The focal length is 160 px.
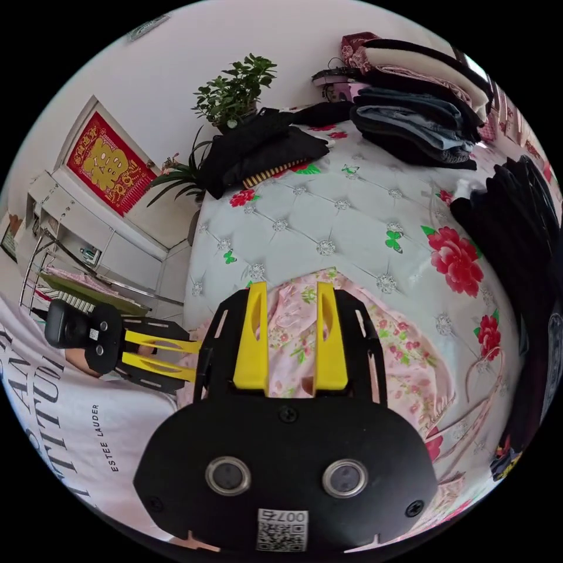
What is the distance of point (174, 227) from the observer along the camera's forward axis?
6.345ft

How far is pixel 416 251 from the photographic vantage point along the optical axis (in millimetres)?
256

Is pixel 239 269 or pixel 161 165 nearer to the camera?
pixel 239 269

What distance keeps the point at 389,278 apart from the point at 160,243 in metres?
2.90

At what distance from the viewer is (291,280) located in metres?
0.31

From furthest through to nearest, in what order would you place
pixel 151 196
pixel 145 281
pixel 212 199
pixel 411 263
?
pixel 145 281 → pixel 151 196 → pixel 212 199 → pixel 411 263

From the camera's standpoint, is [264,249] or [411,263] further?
[264,249]

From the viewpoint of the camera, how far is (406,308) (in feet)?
0.75

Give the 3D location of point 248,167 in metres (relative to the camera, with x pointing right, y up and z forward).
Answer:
(-0.102, 0.364, 0.422)

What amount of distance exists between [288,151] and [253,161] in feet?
0.37

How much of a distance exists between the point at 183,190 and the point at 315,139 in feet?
4.32

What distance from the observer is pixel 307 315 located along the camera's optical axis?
0.905 feet

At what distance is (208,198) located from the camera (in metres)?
0.54

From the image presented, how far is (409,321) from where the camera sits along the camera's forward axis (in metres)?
0.22

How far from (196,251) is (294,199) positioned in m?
0.31

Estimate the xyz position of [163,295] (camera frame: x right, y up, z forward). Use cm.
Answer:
(-166.5, -12.6, 197.4)

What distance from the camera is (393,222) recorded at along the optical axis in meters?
0.29

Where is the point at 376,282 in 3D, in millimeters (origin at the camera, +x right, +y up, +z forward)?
(166, 7, 260)

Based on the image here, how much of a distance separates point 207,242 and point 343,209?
0.37 metres

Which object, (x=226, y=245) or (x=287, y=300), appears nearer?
(x=287, y=300)

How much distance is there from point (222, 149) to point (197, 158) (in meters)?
0.87

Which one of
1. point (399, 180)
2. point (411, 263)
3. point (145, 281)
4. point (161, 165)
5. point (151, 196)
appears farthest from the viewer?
point (145, 281)

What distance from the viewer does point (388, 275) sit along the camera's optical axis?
25.8 cm
